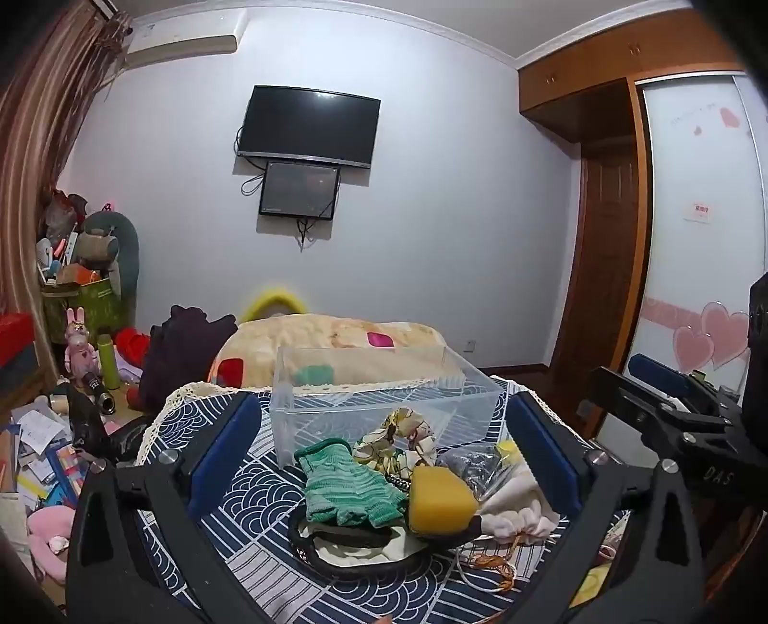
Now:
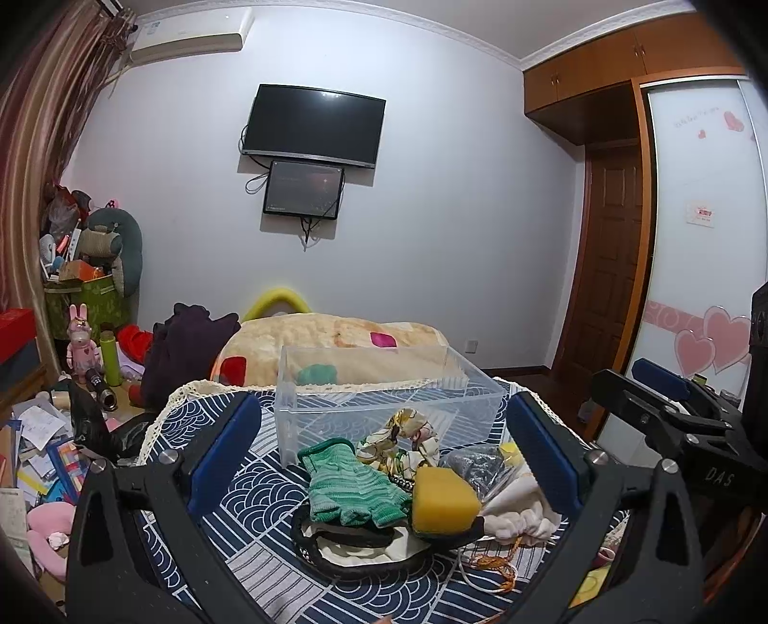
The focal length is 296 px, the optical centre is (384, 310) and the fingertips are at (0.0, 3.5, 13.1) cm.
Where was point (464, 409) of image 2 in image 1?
[462, 408]
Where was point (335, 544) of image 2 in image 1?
[332, 544]
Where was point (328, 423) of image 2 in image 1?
[325, 423]
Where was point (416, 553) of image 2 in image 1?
[413, 553]
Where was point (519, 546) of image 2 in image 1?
[518, 545]
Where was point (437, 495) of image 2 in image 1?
[433, 494]
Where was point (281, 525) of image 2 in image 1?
[278, 526]
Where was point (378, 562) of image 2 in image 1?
[376, 562]
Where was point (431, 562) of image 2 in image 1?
[429, 562]
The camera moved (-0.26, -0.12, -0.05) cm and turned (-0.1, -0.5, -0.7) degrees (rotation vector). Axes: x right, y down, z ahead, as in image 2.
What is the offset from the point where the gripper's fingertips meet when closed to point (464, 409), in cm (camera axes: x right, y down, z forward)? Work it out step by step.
Same point in image 1: (462, 408)
Lens distortion: small
With the camera's turn undone = (462, 408) rotated by (0.1, 0.5, 0.7) degrees = (464, 409)
Shift in x = 464 - 464 = 0 px, too small to triangulate
Depth ≈ 30.3 cm
Right of the camera ≈ 8.8 cm
Down from the camera ≈ 10.8 cm
From the fingertips = (right, down, depth) - fingertips = (8.8, 10.8, 30.3) - (0.0, 3.5, 13.1) = (8.8, 7.3, 17.2) cm
Would closing now pinch that exact spot? no
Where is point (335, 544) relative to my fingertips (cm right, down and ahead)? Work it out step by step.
Same point in image 1: (332, 544)
Lens distortion: too large to triangulate
Depth ≈ 16.5 cm
Right of the camera ≈ -3.6 cm
Down from the camera ≈ 17.2 cm
From the fingertips = (right, down, depth) - fingertips = (-3.6, 17.2, 16.5) - (0.0, 3.5, 13.1) = (-3.6, 13.7, 3.4) cm
Would closing now pinch that exact spot? no
